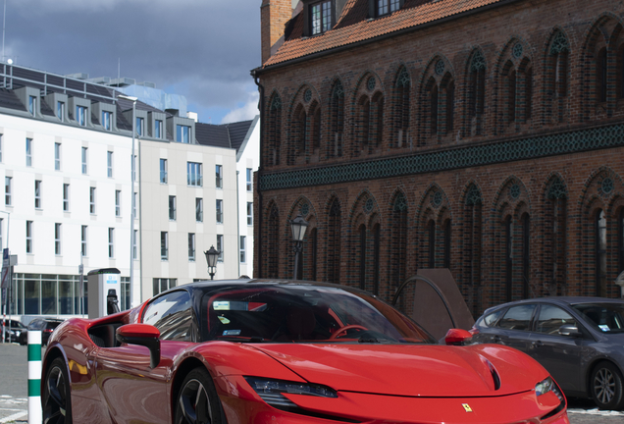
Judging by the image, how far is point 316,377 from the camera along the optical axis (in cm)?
447

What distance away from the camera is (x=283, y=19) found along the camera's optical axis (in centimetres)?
3769

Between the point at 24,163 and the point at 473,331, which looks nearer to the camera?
the point at 473,331

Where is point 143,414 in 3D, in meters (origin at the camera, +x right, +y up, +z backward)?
(-0.98, -1.18, -5.60)

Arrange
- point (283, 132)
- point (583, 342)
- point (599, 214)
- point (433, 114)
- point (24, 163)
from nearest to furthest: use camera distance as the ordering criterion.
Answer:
1. point (583, 342)
2. point (599, 214)
3. point (433, 114)
4. point (283, 132)
5. point (24, 163)

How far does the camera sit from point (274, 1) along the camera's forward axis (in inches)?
1479

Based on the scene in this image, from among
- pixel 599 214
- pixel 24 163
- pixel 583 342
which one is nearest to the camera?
pixel 583 342

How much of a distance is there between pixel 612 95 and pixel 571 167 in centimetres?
212

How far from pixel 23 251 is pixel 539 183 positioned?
4233cm

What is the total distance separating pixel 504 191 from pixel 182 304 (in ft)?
74.1

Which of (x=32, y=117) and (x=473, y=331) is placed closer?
(x=473, y=331)

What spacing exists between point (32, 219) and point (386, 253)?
35645 mm

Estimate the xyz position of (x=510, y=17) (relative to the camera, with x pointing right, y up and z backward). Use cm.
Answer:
(567, 556, -2753)

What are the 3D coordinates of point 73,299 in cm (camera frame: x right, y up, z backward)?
(-1594, -586, -6438)

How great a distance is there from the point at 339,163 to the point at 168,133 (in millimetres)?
41156

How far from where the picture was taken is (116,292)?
29.0 m

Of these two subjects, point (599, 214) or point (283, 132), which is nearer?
point (599, 214)

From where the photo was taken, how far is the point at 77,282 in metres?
65.1

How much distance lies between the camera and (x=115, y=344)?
669 centimetres

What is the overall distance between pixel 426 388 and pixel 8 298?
184ft

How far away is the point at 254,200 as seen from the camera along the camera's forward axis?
38.2 metres

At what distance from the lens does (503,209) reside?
27719mm

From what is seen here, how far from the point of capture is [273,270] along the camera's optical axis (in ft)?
123
